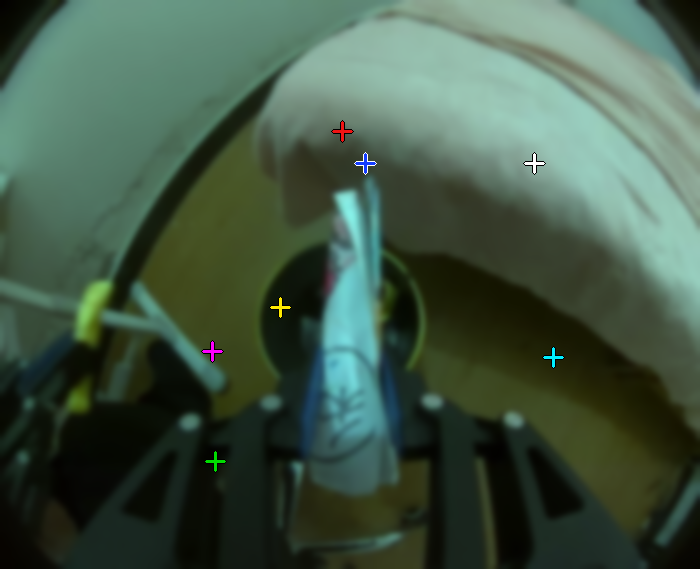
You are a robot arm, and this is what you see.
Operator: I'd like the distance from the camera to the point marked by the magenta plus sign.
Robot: 64.7 centimetres
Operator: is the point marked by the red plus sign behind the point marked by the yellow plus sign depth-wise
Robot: no
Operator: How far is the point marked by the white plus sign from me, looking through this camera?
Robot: 19.6 centimetres
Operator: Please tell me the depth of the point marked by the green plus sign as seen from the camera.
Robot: 6.0 centimetres
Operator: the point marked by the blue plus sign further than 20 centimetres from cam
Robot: yes
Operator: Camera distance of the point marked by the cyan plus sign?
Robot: 52.5 centimetres
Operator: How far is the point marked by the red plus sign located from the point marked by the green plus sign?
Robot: 28.8 centimetres
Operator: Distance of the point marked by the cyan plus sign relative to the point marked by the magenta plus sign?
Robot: 90.0 centimetres
